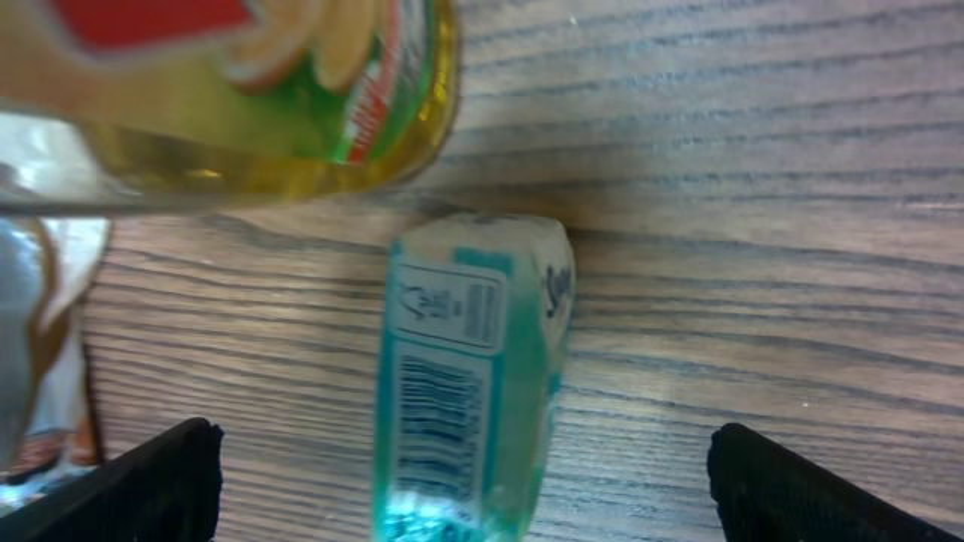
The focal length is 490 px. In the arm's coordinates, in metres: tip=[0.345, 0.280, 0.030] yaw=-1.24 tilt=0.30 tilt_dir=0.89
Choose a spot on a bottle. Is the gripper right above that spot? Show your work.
Bottle: pixel (189, 104)
Spot straight below the gripper: (476, 448)
Gap right in the image ~ -0.020 m
Gap up in the image ~ 0.058 m
Image right, in the arm's axes = (cos(yaw), sin(yaw)) = (cos(-1.24), sin(-1.24)) = (0.325, -0.946)
Image up, in the arm's axes = (-sin(yaw), cos(yaw)) = (0.946, 0.325)
Move = gap right * image right + gap up * image up = -0.020 * (0.325, -0.946) + 0.058 * (0.946, 0.325) = (0.048, 0.038) m
Goal = tip + move = (0.345, 0.280) + (0.048, 0.038) = (0.393, 0.318) m
Length of the move = sqrt(0.048**2 + 0.038**2) = 0.061 m
Lined up (within 0.02 m)? 0.061 >= 0.02, so no
